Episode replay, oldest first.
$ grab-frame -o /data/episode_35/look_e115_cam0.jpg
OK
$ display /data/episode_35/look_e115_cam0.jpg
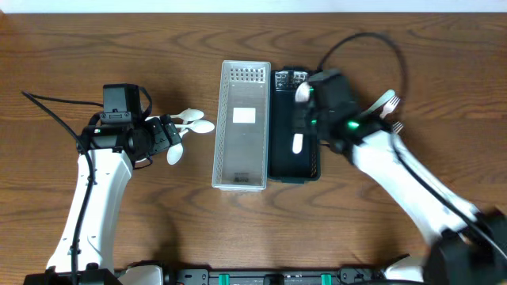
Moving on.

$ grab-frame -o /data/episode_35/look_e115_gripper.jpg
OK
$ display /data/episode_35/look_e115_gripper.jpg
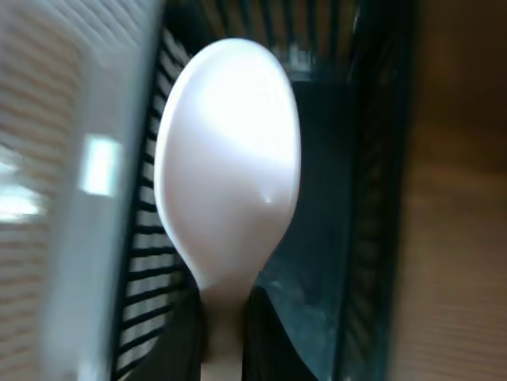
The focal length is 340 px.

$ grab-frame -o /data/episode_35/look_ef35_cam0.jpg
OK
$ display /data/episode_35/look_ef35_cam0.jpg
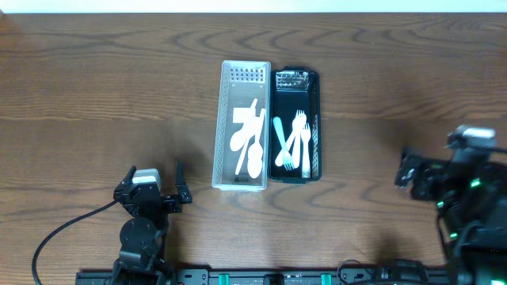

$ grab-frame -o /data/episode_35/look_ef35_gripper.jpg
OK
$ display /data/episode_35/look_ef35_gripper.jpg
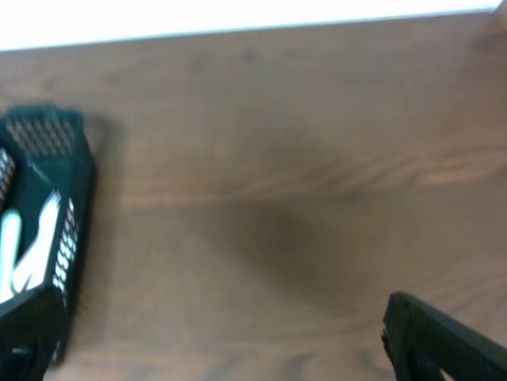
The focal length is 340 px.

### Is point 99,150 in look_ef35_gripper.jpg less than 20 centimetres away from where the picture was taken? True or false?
False.

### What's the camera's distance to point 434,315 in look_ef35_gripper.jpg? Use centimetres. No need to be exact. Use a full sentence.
From where the picture was taken, point 434,315 in look_ef35_gripper.jpg is about 8 centimetres away.

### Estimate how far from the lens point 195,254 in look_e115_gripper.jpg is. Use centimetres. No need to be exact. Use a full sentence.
In camera coordinates, point 195,254 in look_e115_gripper.jpg has a depth of 9 centimetres.

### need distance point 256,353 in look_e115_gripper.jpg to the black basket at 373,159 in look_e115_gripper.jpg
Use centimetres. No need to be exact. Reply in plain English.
Straight-line distance, point 256,353 in look_e115_gripper.jpg to the black basket at 373,159 in look_e115_gripper.jpg: 16 centimetres.

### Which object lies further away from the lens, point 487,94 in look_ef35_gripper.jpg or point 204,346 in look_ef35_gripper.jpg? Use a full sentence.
Of point 487,94 in look_ef35_gripper.jpg and point 204,346 in look_ef35_gripper.jpg, the camera is farther from point 487,94 in look_ef35_gripper.jpg.

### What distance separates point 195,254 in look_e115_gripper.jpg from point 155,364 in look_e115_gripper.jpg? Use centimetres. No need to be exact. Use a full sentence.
As the crow flies, point 195,254 in look_e115_gripper.jpg to point 155,364 in look_e115_gripper.jpg is 3 centimetres.

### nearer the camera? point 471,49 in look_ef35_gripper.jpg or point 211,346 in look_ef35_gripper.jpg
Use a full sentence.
Of point 471,49 in look_ef35_gripper.jpg and point 211,346 in look_ef35_gripper.jpg, the shallower in depth is point 211,346 in look_ef35_gripper.jpg.

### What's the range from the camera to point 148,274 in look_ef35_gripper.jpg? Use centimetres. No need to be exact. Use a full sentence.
Measured from the camera, point 148,274 in look_ef35_gripper.jpg is 38 centimetres away.

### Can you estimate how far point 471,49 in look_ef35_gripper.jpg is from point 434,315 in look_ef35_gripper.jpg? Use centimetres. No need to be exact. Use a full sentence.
From point 434,315 in look_ef35_gripper.jpg to point 471,49 in look_ef35_gripper.jpg it is 66 centimetres.

